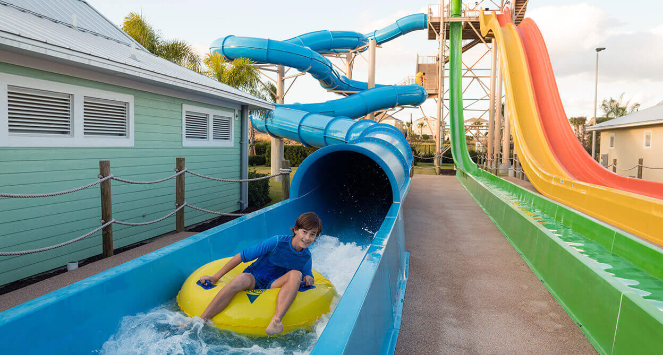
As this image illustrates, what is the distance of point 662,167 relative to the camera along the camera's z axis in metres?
14.0

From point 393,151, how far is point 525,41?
40.2 ft

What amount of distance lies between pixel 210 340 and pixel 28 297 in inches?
79.3

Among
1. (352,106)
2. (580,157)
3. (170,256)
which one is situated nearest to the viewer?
(170,256)

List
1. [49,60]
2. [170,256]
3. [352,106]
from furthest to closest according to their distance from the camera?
[352,106] → [49,60] → [170,256]

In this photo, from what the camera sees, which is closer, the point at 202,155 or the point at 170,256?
the point at 170,256

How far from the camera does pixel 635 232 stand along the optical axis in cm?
755

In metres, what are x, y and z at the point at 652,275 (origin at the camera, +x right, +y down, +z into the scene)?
(3.23, 0.99, 4.34)

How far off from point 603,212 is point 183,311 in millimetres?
8487

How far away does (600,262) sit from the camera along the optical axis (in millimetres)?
4754

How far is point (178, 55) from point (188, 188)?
12011mm

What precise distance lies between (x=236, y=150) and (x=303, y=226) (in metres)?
7.23

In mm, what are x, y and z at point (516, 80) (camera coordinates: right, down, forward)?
(6860, -3593, 15977)

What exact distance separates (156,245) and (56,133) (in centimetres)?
205

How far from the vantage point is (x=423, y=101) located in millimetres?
19984

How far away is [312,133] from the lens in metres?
13.8

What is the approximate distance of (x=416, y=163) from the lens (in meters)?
26.2

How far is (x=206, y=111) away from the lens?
9.18 meters

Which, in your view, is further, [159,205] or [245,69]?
[245,69]

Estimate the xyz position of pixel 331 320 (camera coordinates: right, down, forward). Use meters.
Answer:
(0.00, 0.81, 2.42)

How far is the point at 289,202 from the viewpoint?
6.68 m

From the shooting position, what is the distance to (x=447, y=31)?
23391mm

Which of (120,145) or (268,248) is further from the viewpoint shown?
(120,145)
